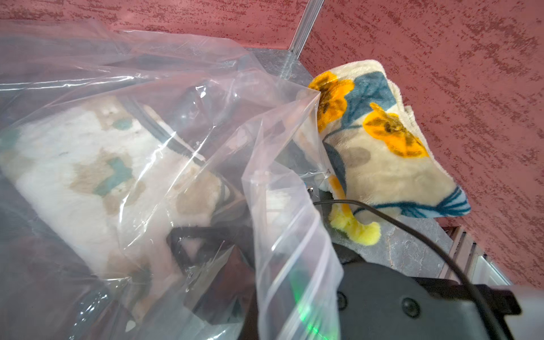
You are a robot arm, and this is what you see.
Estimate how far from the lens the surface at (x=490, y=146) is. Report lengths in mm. 420 mm
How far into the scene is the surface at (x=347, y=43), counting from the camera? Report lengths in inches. 23.3 in
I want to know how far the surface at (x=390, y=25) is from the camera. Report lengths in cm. 49.9 cm
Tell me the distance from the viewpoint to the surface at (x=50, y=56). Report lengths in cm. 31.4 cm
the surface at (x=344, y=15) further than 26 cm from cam yes
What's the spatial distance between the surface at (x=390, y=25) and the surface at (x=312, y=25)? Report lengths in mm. 259 mm
